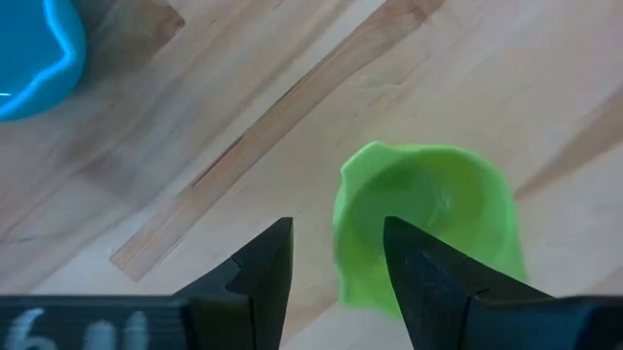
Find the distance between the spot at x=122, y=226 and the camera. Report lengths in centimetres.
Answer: 13.7 cm
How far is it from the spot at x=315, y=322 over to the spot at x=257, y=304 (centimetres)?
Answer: 10.8 cm
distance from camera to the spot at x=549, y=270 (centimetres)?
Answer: 15.9 cm
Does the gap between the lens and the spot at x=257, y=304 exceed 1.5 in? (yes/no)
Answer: yes
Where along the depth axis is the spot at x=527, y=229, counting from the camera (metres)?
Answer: 0.152 m
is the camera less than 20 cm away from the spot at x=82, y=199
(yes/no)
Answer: yes
